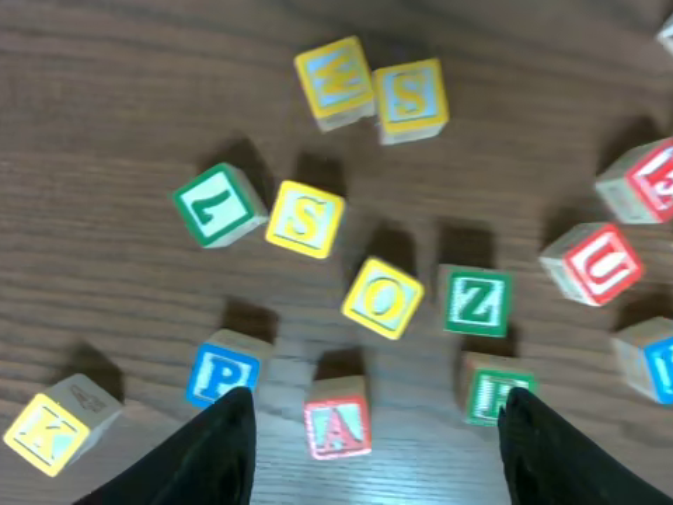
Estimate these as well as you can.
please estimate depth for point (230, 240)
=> About 23.5 centimeters.
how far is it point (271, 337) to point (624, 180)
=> About 19.3 centimeters.
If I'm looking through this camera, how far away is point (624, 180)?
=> About 20.3 centimeters.
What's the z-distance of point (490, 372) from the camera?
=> About 21.0 centimeters.
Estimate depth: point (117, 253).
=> About 24.9 centimeters.
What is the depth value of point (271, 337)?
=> About 24.6 centimeters.
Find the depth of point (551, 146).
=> About 23.2 centimeters.
